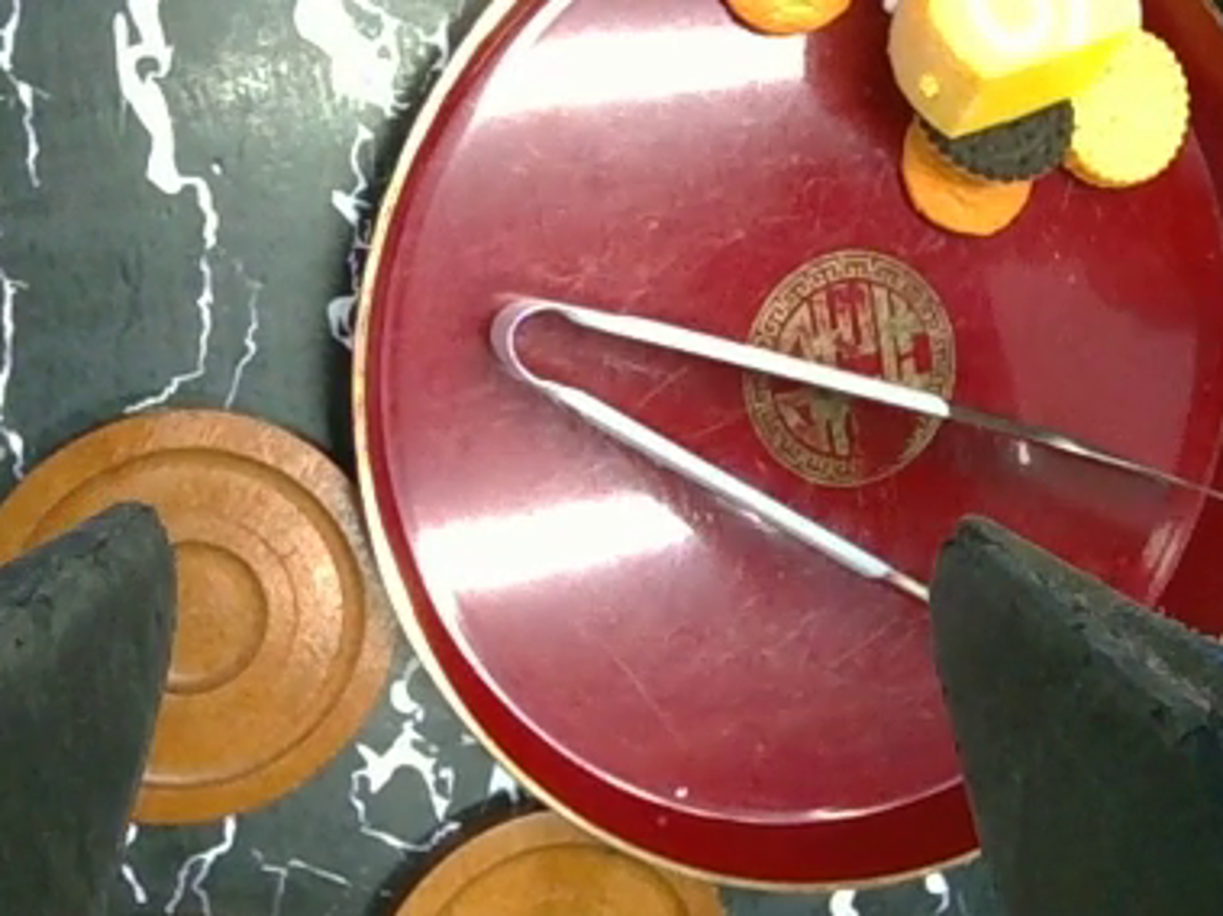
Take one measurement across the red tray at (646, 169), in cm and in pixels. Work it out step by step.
True size: about 30.0 cm
Edge pixels: (439, 680), (1212, 6)
Size in pixels = sqrt((1212 - 439)^2 + (680 - 6)^2) = 1026 px
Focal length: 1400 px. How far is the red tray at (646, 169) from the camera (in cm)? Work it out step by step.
Distance = focal length * true size / size in pixels = 1400 * 30.0 / 1026 = 40.9 cm
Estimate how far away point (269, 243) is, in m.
0.365
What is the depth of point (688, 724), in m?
0.412
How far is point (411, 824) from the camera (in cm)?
39.4
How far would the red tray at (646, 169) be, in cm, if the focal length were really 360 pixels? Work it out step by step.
Distance = focal length * true size / size in pixels = 360 * 30.0 / 1026 = 10.5 cm
